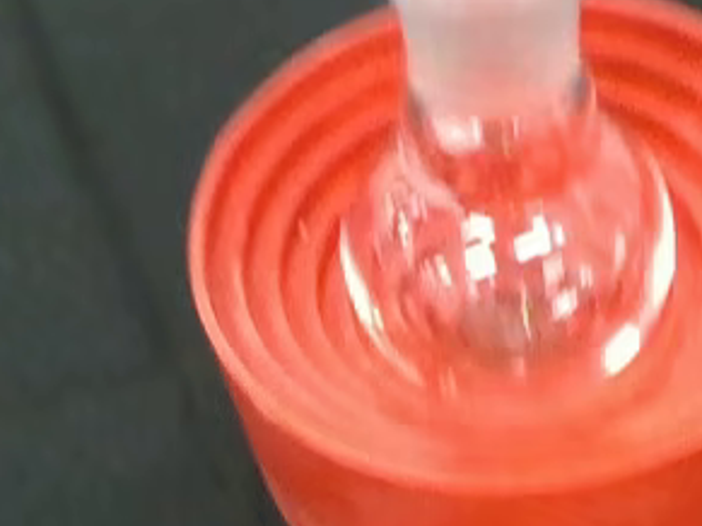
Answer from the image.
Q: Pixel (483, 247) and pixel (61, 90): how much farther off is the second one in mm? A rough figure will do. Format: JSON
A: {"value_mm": 110}
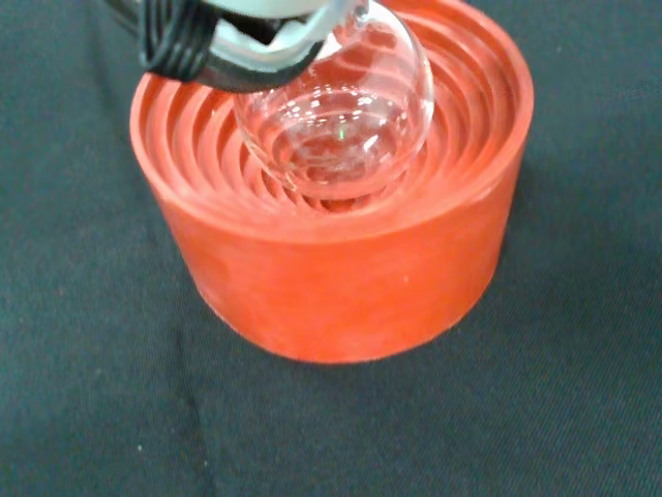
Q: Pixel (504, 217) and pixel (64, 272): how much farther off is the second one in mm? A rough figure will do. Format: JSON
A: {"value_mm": 31}
